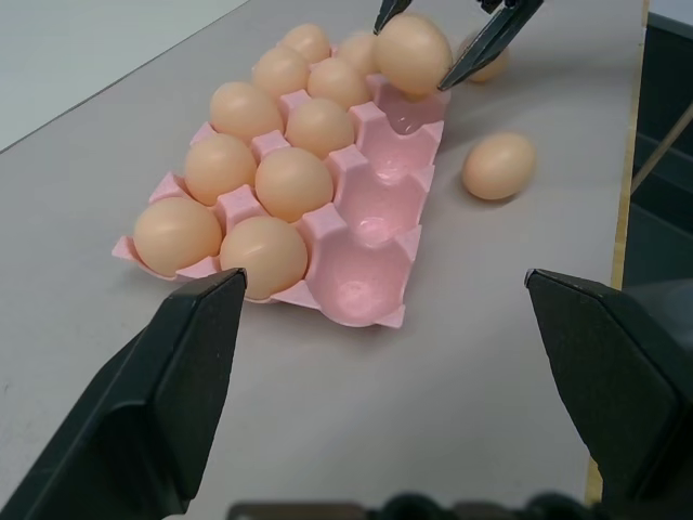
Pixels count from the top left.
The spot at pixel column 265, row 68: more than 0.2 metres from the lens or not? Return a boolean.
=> True
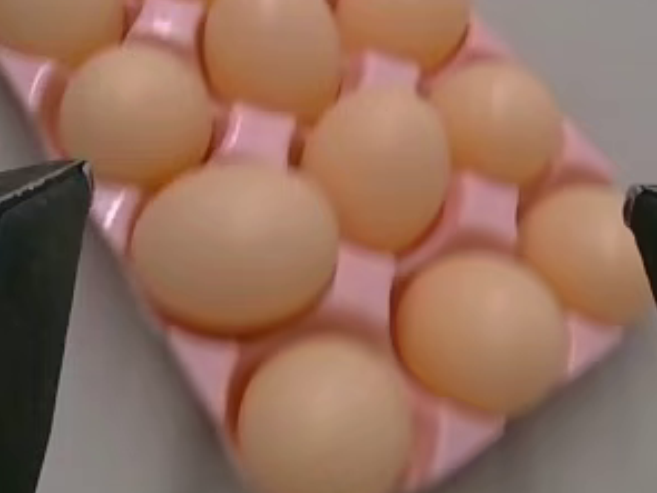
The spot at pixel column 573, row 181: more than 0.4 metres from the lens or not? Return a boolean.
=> False
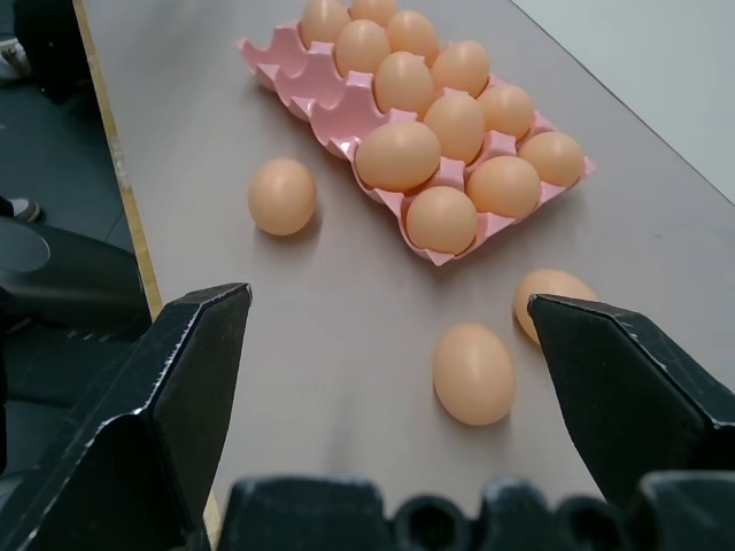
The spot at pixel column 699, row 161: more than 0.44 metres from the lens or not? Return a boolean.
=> False
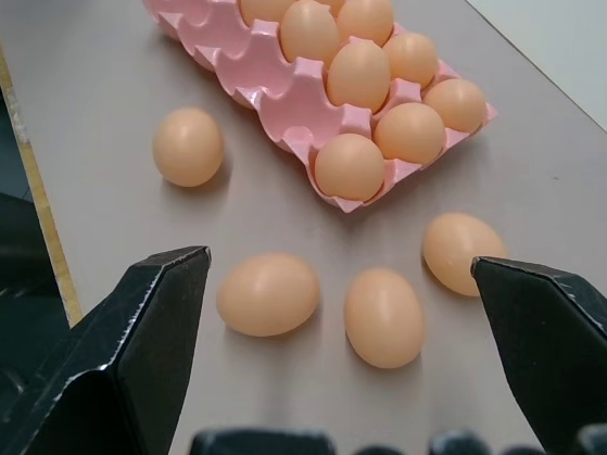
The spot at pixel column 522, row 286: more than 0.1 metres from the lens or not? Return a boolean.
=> False
